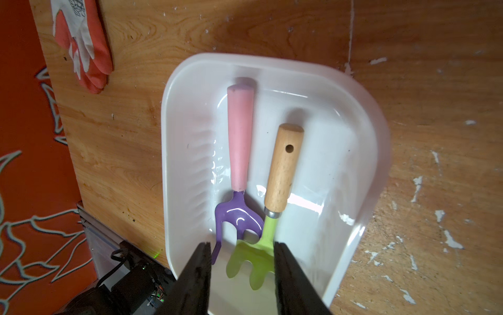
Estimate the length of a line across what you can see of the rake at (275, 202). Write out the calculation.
Actual size ≈ 15.1 cm
Edge pixels: (252, 263), (303, 129)
Size in pixels = sqrt((303 - 252)^2 + (263 - 129)^2) = 143 px
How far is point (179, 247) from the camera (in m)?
0.21
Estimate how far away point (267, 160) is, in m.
0.19
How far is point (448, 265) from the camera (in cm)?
14.1
